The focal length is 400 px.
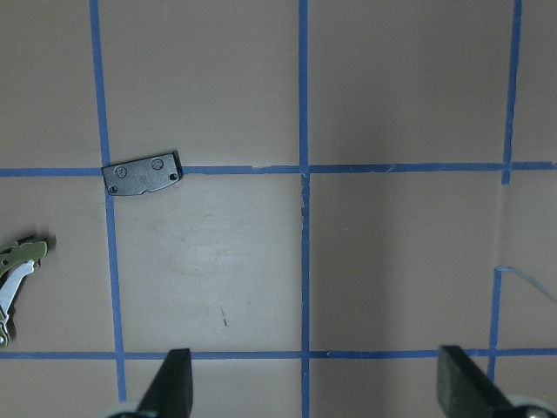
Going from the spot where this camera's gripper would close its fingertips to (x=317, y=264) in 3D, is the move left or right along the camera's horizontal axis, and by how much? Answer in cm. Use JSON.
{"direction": "right", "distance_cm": 3.3}

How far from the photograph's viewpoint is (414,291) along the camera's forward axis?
1.666ft

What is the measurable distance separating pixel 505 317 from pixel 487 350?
4.9 cm

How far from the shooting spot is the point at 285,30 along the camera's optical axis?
1.517 feet

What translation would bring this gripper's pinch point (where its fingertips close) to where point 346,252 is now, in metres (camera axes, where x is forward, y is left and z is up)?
(0.341, -0.069, 0.005)

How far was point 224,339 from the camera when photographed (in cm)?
51.8

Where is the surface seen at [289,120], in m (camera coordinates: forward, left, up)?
(0.477, -0.010, 0.107)

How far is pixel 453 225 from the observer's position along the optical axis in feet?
1.62

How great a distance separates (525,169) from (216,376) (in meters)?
0.46

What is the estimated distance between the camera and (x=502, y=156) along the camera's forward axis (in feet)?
1.58

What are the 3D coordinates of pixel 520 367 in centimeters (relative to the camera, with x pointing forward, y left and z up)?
(52.2, -31.1, -20.3)

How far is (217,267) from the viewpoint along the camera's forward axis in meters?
0.51

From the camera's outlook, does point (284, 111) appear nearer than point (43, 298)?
Yes

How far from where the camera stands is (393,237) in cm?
49.8

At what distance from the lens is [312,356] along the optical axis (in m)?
0.52

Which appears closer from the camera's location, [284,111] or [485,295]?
[284,111]

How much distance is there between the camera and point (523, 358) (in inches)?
20.49

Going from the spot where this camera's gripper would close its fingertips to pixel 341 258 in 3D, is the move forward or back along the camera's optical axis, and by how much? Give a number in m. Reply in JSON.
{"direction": "forward", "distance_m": 0.342}

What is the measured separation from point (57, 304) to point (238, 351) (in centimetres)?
23.8

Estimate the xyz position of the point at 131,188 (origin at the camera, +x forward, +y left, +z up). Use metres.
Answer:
(0.481, 0.178, 0.026)

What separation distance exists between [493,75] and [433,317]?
0.30m

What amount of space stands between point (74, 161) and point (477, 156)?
48.4cm

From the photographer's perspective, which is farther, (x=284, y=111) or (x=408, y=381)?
(x=408, y=381)

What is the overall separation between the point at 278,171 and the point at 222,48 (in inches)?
6.12

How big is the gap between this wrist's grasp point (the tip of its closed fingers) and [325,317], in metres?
0.36
